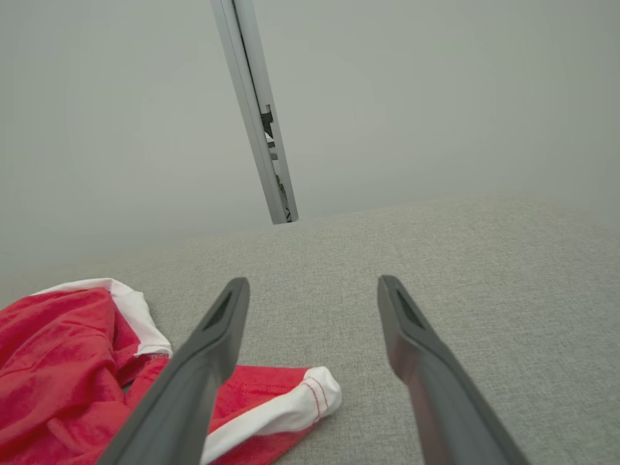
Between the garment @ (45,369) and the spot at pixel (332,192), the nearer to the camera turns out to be the garment @ (45,369).
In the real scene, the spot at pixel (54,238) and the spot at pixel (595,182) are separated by 128.0 centimeters, point to point.
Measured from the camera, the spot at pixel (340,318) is 25.5 centimeters away.
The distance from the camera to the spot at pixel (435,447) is 6.1 centimeters.
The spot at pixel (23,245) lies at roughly 76.9 centimeters from the camera.
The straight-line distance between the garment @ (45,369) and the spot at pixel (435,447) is 25.8 centimeters.
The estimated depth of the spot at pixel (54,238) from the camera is 76.3 centimeters.
